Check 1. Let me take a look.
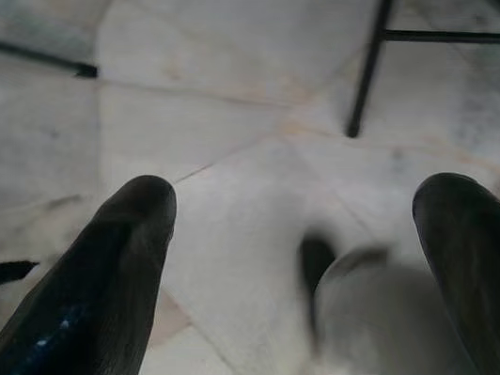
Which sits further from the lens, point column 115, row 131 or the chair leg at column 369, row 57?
Point column 115, row 131 is deeper.

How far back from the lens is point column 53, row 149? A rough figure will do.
Looks like 66 centimetres.

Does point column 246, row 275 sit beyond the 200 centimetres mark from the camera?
No

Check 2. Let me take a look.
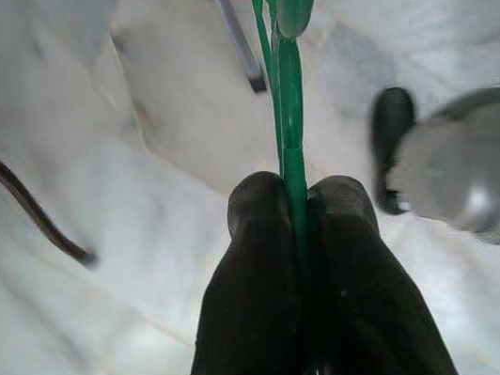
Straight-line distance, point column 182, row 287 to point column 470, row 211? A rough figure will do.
About 56 centimetres, straight-line.

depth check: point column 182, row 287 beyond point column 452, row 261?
Yes

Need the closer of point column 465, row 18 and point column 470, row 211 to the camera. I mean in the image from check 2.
Point column 470, row 211 is nearer the lens.

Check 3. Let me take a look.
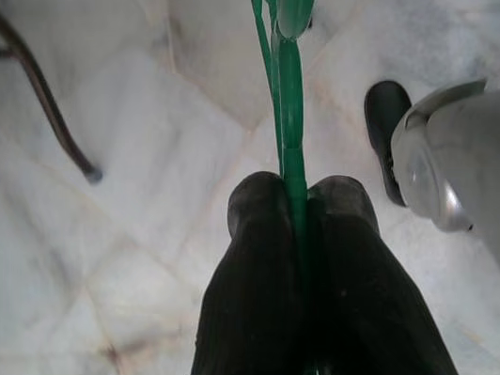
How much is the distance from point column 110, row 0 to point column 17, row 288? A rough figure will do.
Estimated: 59 centimetres.

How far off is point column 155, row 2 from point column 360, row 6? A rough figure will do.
Estimated: 32 centimetres.

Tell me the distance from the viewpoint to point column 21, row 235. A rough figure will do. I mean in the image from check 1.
I'd say 66 centimetres.

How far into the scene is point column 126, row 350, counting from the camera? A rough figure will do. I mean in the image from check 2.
Point column 126, row 350 sits about 76 centimetres away.

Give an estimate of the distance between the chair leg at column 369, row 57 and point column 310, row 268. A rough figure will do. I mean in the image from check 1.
About 33 centimetres.

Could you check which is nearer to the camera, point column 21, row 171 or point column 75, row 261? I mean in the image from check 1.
Point column 75, row 261 is nearer.

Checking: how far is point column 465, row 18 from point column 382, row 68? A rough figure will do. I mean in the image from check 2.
I get 13 centimetres.

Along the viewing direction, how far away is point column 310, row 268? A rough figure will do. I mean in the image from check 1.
I'd estimate 61 centimetres.

